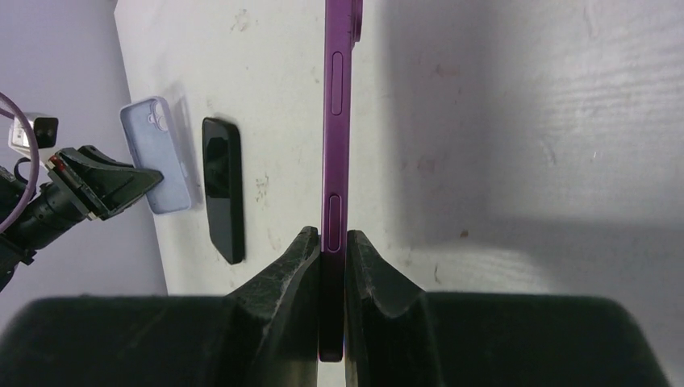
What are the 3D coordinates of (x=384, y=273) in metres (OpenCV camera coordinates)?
(0.012, 0.022, 0.095)

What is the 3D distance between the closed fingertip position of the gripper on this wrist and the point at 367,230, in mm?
66

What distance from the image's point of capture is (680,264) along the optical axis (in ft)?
0.336

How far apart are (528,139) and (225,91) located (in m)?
0.292

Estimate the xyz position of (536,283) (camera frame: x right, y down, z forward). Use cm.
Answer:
(7.8, 3.6, 13.7)

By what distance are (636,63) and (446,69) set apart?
0.066m

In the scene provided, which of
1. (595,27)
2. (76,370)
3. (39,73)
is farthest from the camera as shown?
(39,73)

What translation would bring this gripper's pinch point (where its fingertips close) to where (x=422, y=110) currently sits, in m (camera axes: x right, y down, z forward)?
(0.042, -0.057, 0.016)

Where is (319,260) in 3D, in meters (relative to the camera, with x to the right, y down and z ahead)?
(-0.007, 0.022, 0.113)

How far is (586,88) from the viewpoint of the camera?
0.113 meters

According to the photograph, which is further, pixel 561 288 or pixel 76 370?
pixel 561 288

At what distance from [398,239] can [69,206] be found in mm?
462

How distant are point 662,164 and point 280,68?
22.5 cm

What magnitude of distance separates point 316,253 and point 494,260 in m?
0.083

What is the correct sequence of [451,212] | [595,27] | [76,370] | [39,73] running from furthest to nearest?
1. [39,73]
2. [451,212]
3. [595,27]
4. [76,370]

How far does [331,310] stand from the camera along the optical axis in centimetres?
11.3

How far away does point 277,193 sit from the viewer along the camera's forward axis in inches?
11.59

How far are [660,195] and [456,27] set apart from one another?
0.094 m

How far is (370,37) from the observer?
0.599 feet

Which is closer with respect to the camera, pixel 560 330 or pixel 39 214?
pixel 560 330

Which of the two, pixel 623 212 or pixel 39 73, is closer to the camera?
pixel 623 212

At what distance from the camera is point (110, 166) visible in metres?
0.459

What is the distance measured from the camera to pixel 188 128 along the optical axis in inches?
18.02

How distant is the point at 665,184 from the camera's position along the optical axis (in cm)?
10.2

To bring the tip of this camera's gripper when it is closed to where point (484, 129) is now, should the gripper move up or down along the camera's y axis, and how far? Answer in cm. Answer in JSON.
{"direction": "up", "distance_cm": 4.4}

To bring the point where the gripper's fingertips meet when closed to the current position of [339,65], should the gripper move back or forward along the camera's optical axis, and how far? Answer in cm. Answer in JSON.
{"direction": "back", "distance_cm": 4.3}

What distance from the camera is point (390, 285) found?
0.284 ft
